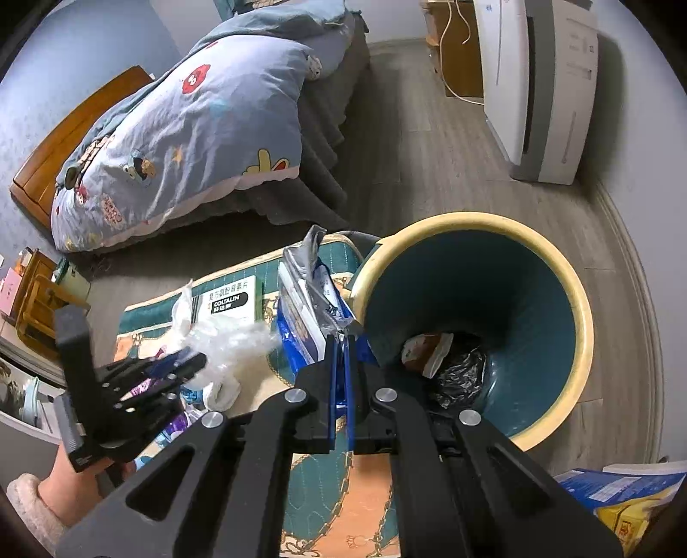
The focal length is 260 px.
Operator: Nearer to camera: the point at column 388, row 320, or the point at column 419, row 304?
(A) the point at column 419, row 304 (B) the point at column 388, row 320
Robot: B
Operator: What's the distance between the point at column 118, row 334 and the point at column 156, row 204?
(A) 34.5 cm (B) 7.7 cm (C) 3.7 cm (D) 16.3 cm
Robot: A
Operator: From the camera, how far is the point at column 156, row 204?
(A) 54.9 cm (B) 28.3 cm
Robot: A
